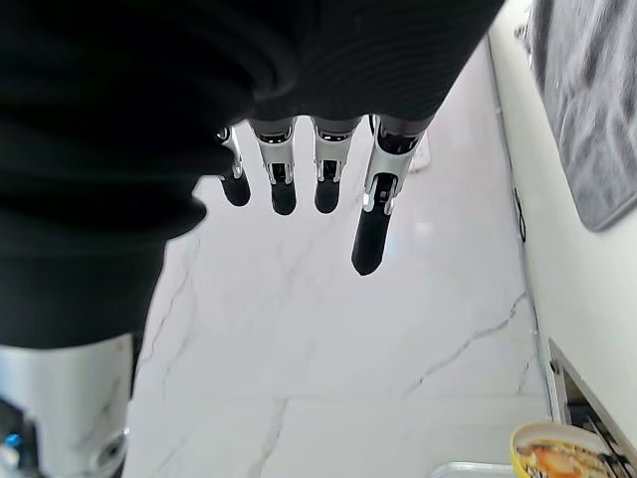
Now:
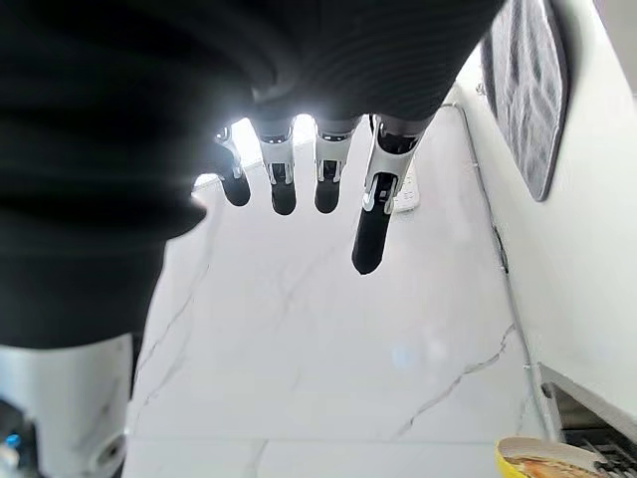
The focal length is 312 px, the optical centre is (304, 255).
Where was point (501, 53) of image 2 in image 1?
[570, 25]
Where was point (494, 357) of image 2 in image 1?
[503, 323]
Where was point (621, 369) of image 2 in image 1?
out of view
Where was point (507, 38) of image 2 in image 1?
[582, 20]
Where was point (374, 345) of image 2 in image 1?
[384, 314]
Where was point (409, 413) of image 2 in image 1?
[419, 373]
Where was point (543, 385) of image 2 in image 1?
[553, 362]
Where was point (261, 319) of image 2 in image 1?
[266, 293]
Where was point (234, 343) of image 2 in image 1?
[243, 315]
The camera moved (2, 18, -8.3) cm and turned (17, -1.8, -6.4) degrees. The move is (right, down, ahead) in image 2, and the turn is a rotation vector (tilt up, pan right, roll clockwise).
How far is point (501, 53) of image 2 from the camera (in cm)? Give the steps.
Match in image 1: (570, 25)
Lens distortion: small
With the camera's turn undone = (570, 25) rotated by (-17, 1.8, 6.4) degrees = (565, 167)
Shift in y = 167 − 53 = 114 px
Pixels from centre = 167 − 255 = -88 px
Depth = (focal length × move down − pixels from centre × move ahead) ÷ shift = (312 × 18 − (-88) × (-8.3)) ÷ 114 = (5616 − 730.4) ÷ 114 = 4885.6 ÷ 114 = 42.9 cm
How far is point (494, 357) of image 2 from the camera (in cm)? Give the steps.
Match in image 1: (503, 323)
Lens distortion: small
With the camera's turn undone = (503, 323) rotated by (-17, 1.8, 6.4) degrees = (529, 460)
Shift in y = 460 − 357 = 103 px
Pixels from centre = 460 − 255 = 205 px
Depth = (focal length × move down − pixels from centre × move ahead) ÷ shift = (312 × 18 − 205 × (-8.3)) ÷ 103 = (5616 − (-1701.5)) ÷ 103 = 7317.5 ÷ 103 = 71.0 cm
